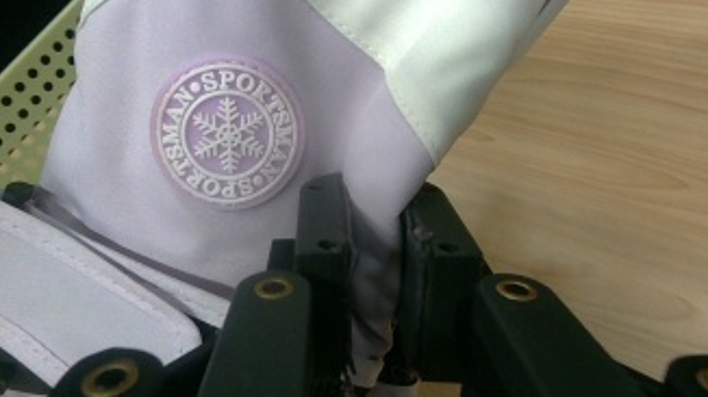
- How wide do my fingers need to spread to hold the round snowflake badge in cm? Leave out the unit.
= 2.8
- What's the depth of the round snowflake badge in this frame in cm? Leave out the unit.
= 9.2
